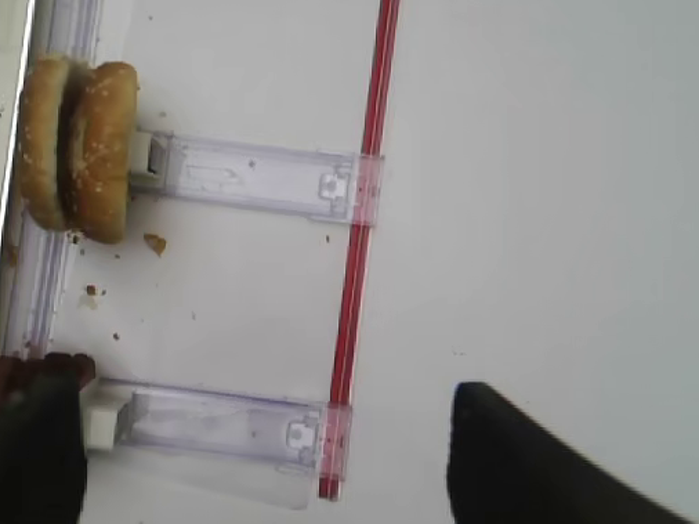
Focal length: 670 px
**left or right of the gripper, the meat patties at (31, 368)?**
Left!

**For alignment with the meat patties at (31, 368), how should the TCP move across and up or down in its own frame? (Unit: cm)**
Move 11.0 centimeters to the left and 9.6 centimeters down.

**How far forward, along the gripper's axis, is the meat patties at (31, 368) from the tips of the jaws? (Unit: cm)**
Around 17.8 centimeters to go.

